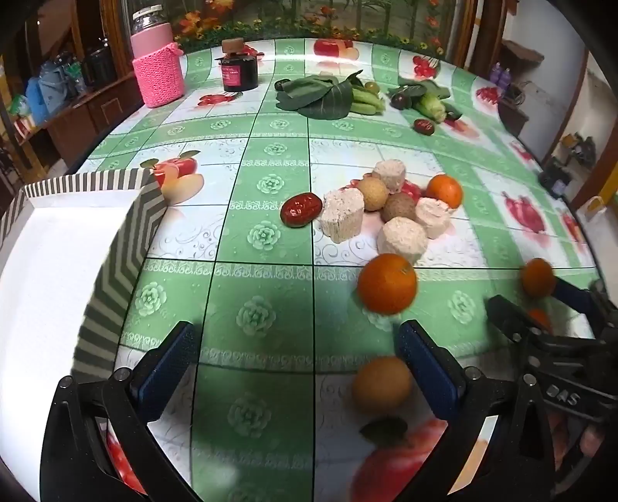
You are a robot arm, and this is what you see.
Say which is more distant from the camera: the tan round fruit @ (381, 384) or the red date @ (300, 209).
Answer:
The red date.
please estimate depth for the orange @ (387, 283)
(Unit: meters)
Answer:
Approx. 0.102 meters.
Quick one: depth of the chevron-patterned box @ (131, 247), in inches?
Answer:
Approx. 4.6 inches.
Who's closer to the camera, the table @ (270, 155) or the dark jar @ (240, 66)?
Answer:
The table.
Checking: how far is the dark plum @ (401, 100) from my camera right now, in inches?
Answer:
Approx. 10.7 inches.
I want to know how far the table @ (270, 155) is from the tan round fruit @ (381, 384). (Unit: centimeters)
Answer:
Approx. 18.8 centimeters.
